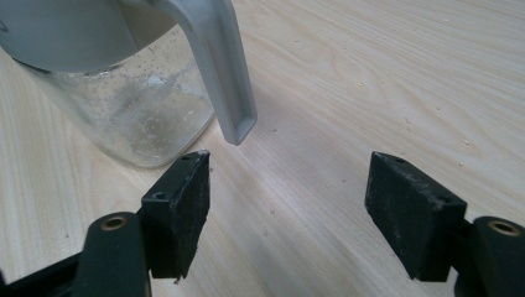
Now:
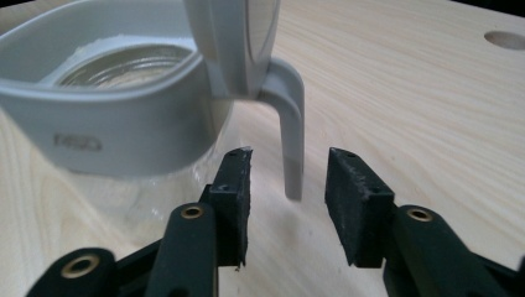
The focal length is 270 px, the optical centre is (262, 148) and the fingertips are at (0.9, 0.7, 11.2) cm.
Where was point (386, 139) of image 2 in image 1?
[431, 88]
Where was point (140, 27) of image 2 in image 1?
out of view
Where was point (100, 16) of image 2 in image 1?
out of view
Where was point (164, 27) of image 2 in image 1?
out of view
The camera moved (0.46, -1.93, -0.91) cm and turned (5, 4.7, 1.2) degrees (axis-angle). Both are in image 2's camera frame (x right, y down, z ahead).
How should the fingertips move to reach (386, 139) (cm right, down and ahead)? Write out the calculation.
Match in image 1: (431, 88)
Lens distortion: small
Without the rotation = (431, 88) rotated by (-5, -4.7, -1.2) degrees = (398, 111)
Parallax in y = 111 - 139 = -28 px
Pixels from centre = 111 - 148 = -37 px
Depth = (focal length * move down - pixels from centre * move ahead) / parallax = (270 * (-1.93) - (-37) * (-0.91)) / (-28) = (-521.1 - 33.67) / (-28) = -554.77 / (-28) = 19.8 cm
Right of the camera = (x - centre x) * depth / focal length = (386 - 262) * 19.8 / 270 = 9.1 cm
Down from the camera = (y - centre y) * depth / focal length = (139 - 148) * 19.8 / 270 = -0.7 cm
From the fingertips = (right, down, depth) - fingertips = (9.1, -0.7, 19.8) - (0.9, 0.7, 11.2) = (8.2, -1.4, 8.6) cm
Between the fingers? no
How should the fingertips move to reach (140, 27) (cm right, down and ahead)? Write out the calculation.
Match in image 1: out of view, so can't triangulate
Estimated depth: about 12.8 cm
Right of the camera = (x - centre x) * depth / focal length = (140 - 262) * 12.8 / 270 = -5.8 cm
Down from the camera = (y - centre y) * depth / focal length = (27 - 148) * 12.8 / 270 = -5.7 cm
From the fingertips = (right, down, depth) - fingertips = (-5.8, -5.7, 12.8) - (0.9, 0.7, 11.2) = (-6.7, -6.4, 1.6) cm
Between the fingers? no
